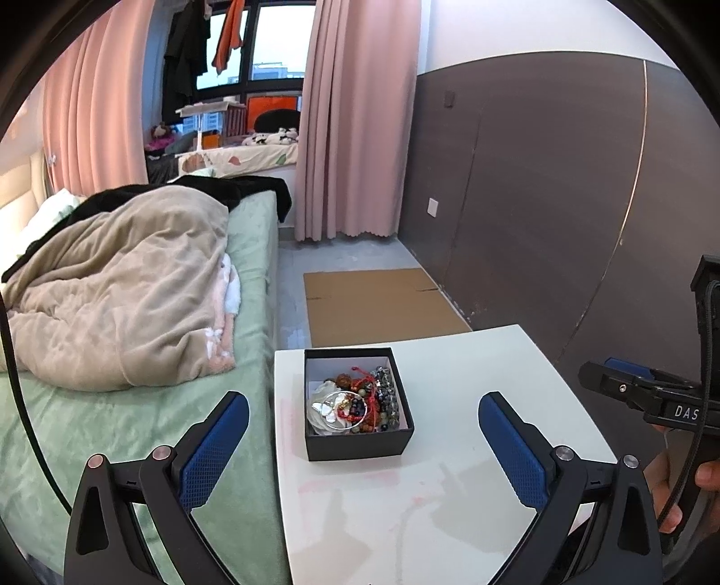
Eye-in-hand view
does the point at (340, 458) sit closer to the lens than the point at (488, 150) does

yep

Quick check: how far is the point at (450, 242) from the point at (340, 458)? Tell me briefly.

Just about 1.191 m.

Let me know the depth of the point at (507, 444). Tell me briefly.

0.079 m, roughly.

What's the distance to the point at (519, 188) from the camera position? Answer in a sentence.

I'd estimate 0.768 m.

